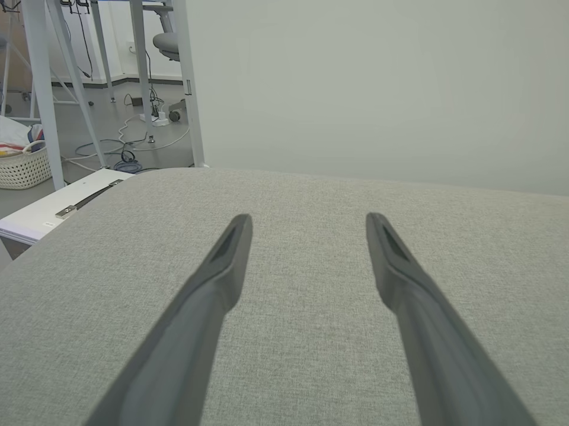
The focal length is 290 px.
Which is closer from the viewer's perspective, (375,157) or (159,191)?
(159,191)

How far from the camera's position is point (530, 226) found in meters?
0.358

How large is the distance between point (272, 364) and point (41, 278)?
249 millimetres

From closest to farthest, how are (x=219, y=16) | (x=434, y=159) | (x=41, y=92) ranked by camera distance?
1. (x=219, y=16)
2. (x=434, y=159)
3. (x=41, y=92)

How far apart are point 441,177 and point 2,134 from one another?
167.0 cm

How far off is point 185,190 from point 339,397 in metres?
0.337

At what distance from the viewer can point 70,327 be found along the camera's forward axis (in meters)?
0.241

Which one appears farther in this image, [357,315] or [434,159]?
[434,159]

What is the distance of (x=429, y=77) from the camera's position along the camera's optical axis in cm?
56.8

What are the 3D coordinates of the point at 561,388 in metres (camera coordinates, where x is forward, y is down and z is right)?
(0.196, 0.130, 0.203)

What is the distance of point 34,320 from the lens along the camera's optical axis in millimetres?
247

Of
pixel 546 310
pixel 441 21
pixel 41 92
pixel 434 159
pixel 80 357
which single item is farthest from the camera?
pixel 41 92

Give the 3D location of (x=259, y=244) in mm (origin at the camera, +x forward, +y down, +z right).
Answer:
(320, 34, -27)

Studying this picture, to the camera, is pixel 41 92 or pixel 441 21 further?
pixel 41 92

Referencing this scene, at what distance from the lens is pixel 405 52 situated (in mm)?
550

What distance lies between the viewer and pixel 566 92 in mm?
532

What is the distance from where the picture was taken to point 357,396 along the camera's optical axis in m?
0.199

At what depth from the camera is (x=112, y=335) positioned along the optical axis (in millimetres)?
236

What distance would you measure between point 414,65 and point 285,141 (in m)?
0.324

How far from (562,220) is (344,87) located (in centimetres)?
45.2

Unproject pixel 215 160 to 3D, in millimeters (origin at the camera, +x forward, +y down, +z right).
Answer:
(782, -144, -185)

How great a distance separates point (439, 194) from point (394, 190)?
2.76 inches

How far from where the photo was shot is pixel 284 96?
25.49 inches
